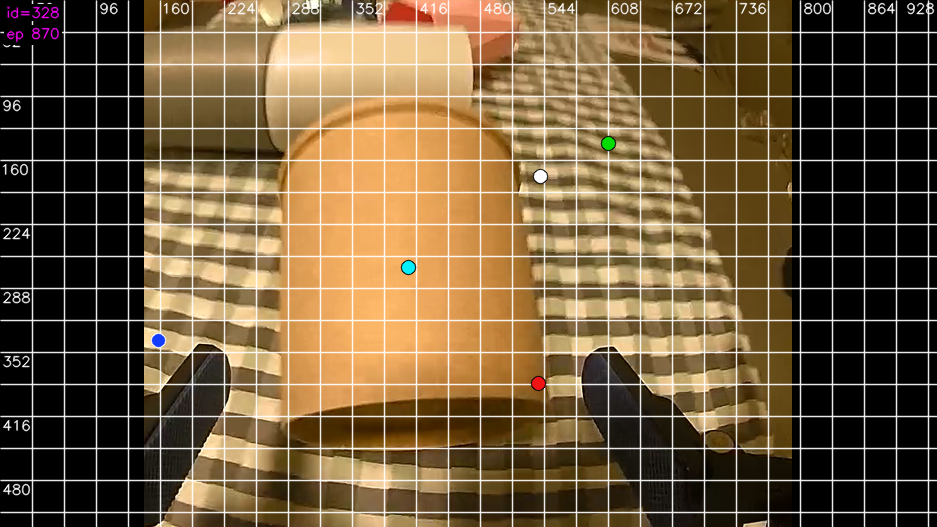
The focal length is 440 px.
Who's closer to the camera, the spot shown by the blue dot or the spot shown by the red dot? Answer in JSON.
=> {"result": "spot shown by the red dot"}
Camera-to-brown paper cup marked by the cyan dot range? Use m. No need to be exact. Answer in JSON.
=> {"result_m": 0.10}
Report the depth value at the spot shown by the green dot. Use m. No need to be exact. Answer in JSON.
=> {"result_m": 0.28}
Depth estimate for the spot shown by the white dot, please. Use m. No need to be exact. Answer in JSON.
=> {"result_m": 0.25}
